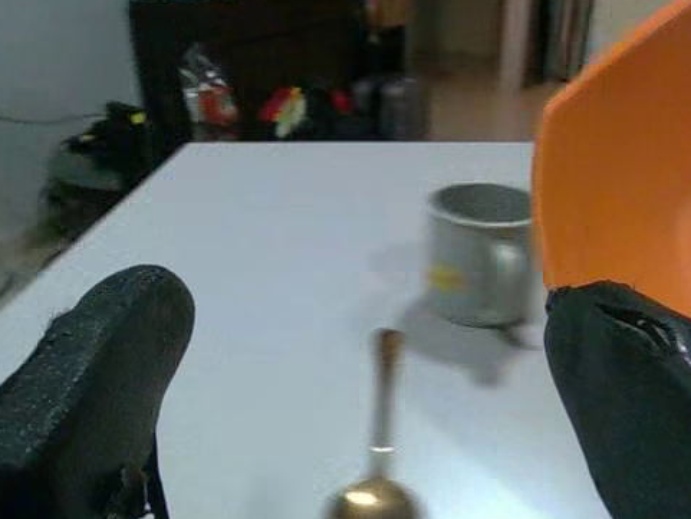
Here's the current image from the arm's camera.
Depth reading at the spoon at (377, 508), in cm? Roughly is fine.
around 25 centimetres
Depth reading at point (49, 429), in cm? Roughly is fine.
around 6 centimetres
Depth reading at the plate at (671, 177), in cm? Roughly is fine.
around 25 centimetres
Depth reading at the metal cup at (481, 273), in cm? Roughly is fine.
around 38 centimetres
